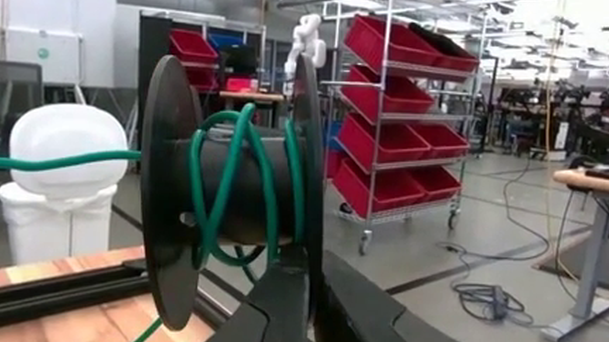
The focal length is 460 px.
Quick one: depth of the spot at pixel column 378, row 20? About 306.2 cm from the camera.
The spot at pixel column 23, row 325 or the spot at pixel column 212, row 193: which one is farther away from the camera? The spot at pixel column 23, row 325, it's more distant.
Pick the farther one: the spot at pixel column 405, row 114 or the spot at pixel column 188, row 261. The spot at pixel column 405, row 114 is further.
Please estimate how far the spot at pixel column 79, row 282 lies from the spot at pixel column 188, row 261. roughly 57.5 cm
